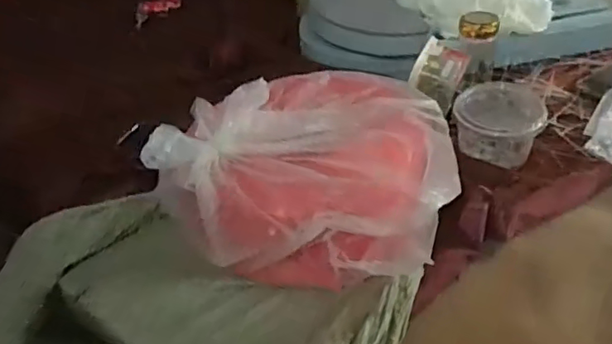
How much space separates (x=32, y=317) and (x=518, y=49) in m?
0.782

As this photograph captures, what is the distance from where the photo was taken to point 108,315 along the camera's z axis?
0.621 m

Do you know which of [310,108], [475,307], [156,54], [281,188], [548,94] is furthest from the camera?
[156,54]

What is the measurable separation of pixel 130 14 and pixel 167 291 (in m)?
0.761

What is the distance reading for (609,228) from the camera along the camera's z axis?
0.614 meters

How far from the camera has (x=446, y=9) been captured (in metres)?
0.875

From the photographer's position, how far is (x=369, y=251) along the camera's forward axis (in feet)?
1.758

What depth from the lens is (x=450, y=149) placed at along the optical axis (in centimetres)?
57.9

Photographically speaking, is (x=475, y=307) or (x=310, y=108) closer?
(x=475, y=307)

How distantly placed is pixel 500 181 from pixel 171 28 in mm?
809

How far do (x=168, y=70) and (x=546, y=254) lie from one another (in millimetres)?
868

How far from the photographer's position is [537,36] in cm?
87.3

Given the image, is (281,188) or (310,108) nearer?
(281,188)

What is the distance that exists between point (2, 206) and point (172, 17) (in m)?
0.663

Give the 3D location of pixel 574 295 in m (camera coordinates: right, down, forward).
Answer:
(0.273, 0.126, 0.569)

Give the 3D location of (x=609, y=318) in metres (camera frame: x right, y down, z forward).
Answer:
(0.294, 0.142, 0.543)

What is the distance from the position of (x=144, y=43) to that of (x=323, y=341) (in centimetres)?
84.4

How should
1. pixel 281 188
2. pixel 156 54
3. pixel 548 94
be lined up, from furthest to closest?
pixel 156 54 → pixel 548 94 → pixel 281 188

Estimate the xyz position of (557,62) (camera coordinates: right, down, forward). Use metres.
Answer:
(0.396, -0.172, 0.875)

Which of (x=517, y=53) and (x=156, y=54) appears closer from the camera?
(x=517, y=53)

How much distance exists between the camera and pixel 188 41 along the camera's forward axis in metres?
1.246

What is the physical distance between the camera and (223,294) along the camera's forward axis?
605 millimetres

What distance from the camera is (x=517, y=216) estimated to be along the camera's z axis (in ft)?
2.115
